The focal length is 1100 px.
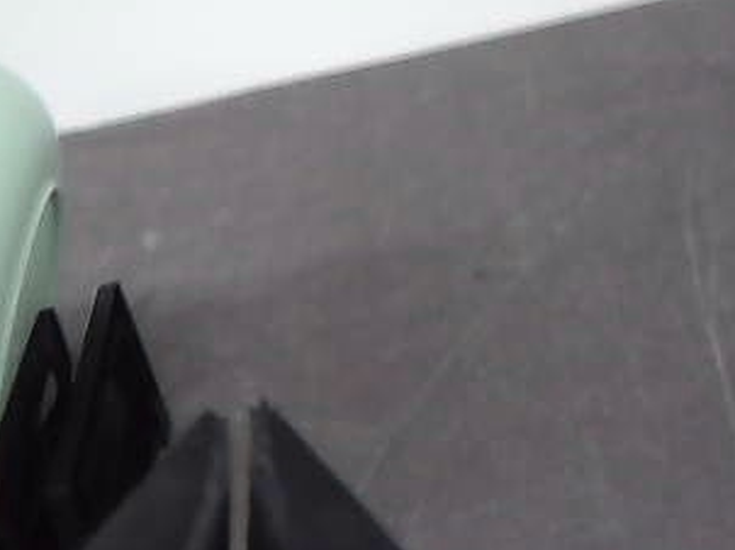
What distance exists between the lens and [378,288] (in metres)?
0.53

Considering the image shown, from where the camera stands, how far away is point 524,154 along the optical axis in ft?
2.02

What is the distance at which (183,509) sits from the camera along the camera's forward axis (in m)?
0.10

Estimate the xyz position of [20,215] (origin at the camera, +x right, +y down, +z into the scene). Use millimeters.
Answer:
(-105, -18, 325)

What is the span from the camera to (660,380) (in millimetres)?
447

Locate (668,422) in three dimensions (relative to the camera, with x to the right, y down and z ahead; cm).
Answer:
(10.9, 5.3, 42.7)

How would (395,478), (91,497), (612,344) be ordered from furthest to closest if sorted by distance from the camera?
1. (612,344)
2. (395,478)
3. (91,497)

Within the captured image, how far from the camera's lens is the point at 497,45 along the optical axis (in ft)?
2.46

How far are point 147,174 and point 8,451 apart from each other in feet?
1.19

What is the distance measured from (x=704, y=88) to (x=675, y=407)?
268 millimetres

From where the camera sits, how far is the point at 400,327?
0.50 metres

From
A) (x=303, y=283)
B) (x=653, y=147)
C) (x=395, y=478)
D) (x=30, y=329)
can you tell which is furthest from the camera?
(x=653, y=147)

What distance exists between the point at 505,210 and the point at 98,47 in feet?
1.11

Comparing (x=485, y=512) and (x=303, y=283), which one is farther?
(x=303, y=283)

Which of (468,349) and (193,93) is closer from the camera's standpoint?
(468,349)

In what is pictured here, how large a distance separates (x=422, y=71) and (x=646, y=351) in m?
0.33

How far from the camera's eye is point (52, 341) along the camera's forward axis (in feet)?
1.35

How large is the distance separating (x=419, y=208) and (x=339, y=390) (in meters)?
0.15

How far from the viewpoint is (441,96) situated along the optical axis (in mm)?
701

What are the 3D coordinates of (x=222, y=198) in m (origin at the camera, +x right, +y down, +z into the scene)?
(-0.085, -0.045, 0.642)

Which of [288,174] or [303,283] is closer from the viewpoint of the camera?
[303,283]

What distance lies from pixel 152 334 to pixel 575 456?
217 mm

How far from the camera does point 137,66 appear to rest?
760 mm
